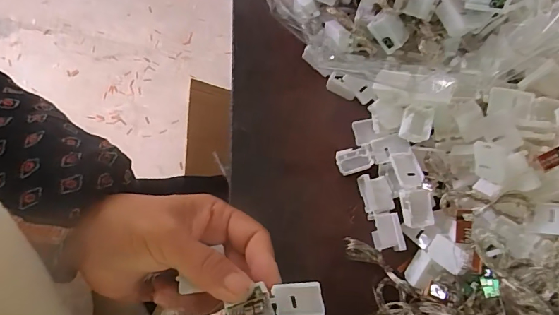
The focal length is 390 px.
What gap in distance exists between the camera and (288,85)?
0.325 meters

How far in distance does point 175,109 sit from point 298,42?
2.695ft

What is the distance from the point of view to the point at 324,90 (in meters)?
0.326

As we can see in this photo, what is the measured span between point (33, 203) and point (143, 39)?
100.9 cm

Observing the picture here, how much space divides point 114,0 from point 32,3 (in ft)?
0.788

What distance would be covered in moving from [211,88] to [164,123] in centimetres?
29.3

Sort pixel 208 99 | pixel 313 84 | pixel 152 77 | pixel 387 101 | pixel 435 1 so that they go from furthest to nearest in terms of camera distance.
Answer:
1. pixel 152 77
2. pixel 208 99
3. pixel 313 84
4. pixel 387 101
5. pixel 435 1

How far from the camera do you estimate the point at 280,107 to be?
319mm

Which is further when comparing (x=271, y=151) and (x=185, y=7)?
(x=185, y=7)

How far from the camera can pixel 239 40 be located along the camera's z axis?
336 mm

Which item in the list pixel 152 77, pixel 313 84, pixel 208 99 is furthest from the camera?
pixel 152 77

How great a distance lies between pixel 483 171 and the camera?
25.8cm

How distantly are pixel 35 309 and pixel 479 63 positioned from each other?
32.1 cm

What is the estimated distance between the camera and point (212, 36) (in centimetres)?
115.7

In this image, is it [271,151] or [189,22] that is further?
[189,22]

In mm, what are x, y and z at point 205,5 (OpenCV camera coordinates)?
(-224, -458, 1185)

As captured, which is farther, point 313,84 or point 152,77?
point 152,77

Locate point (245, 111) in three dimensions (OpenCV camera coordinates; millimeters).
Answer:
(-27, -36, 316)

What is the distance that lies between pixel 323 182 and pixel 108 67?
980 millimetres

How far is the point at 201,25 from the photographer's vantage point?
1168 millimetres

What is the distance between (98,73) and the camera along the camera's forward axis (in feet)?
3.576

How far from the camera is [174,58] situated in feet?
3.718

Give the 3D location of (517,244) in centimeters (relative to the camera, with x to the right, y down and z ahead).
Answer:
(15.1, 5.5, 25.0)
